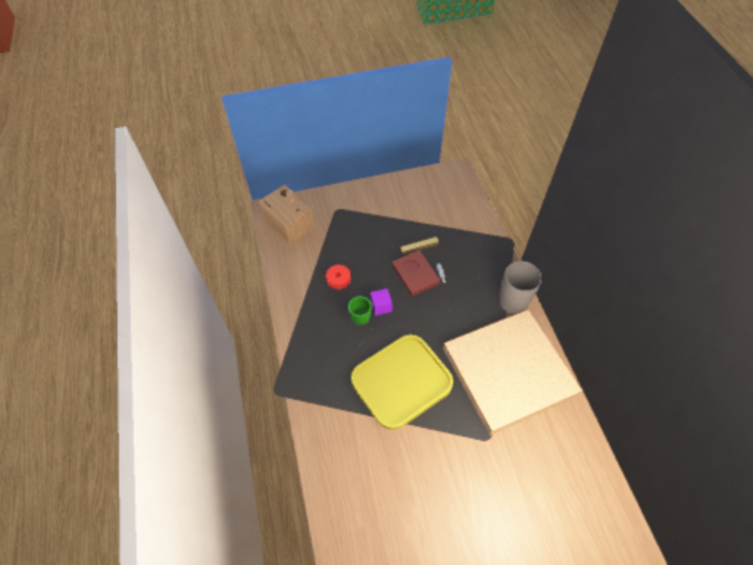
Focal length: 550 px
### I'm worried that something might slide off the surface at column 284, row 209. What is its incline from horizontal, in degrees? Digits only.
1

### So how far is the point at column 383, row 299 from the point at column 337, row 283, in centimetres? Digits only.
11.1

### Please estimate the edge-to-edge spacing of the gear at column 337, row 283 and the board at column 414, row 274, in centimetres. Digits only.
9.6

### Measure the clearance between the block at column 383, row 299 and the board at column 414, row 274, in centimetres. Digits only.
4.7

